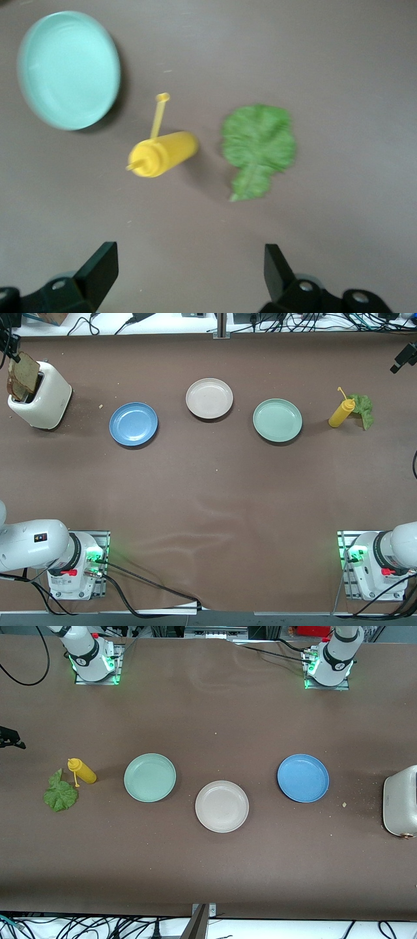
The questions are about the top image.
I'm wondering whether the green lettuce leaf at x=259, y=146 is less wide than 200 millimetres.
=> yes
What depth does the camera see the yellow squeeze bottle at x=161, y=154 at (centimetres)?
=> 30.9
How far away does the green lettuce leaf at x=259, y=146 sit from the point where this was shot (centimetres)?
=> 40.9
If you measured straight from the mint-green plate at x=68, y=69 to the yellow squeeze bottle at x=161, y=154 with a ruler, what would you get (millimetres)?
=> 305
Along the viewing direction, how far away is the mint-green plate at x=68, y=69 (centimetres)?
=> 46.7
